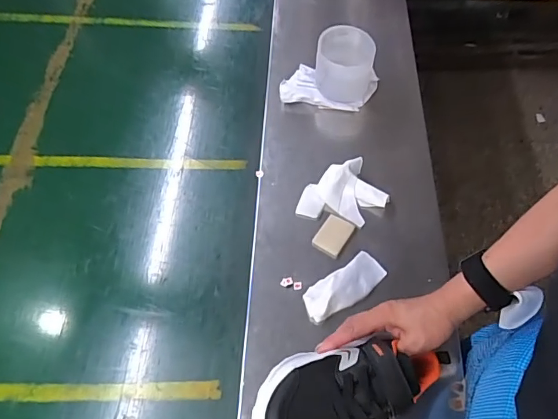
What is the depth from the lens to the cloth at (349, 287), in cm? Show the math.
Opposite edges: (307, 314), (379, 263)
Physical size across the view ≈ 11.5 cm
Size in pixels = √((379 − 307)² + (314 − 263)²) = 88 px
Focal length ≈ 460 px
Depth = focal length × physical size ÷ size in pixels = 460 × 11.5 ÷ 88 = 60.1 cm
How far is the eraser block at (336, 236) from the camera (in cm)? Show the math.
Opposite edges: (343, 219), (322, 252)
Physical size across the view ≈ 5.4 cm
Size in pixels = √((343 − 322)² + (252 − 219)²) = 39 px
Depth = focal length × physical size ÷ size in pixels = 460 × 5.4 ÷ 39 = 63.7 cm
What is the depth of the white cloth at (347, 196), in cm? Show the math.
Opposite edges: (296, 214), (362, 157)
Physical size across the view ≈ 12.6 cm
Size in pixels = √((362 − 296)² + (214 − 157)²) = 87 px
Depth = focal length × physical size ÷ size in pixels = 460 × 12.6 ÷ 87 = 66.6 cm
